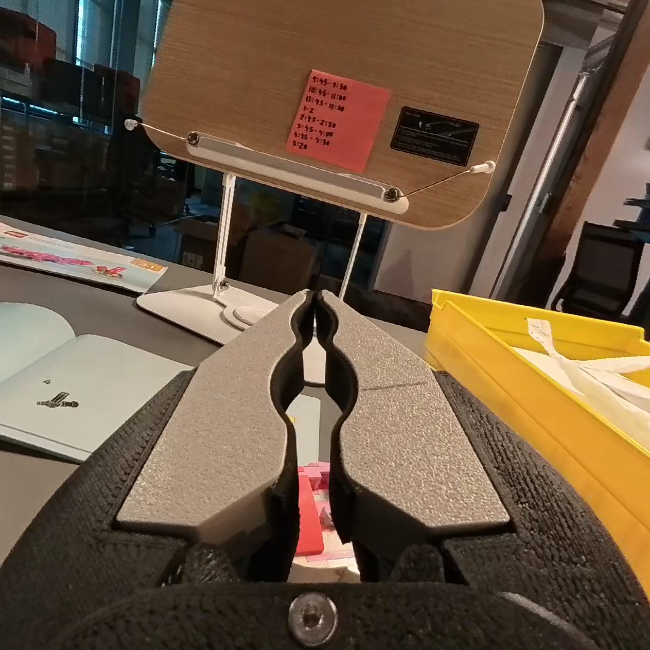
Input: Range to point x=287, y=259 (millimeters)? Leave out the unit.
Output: 2885
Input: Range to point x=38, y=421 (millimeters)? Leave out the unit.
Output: 216
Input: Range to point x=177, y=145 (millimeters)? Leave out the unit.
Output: 400
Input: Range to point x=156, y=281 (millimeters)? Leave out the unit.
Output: 495
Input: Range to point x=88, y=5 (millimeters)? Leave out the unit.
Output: 4453
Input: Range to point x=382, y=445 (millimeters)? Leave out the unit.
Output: 77
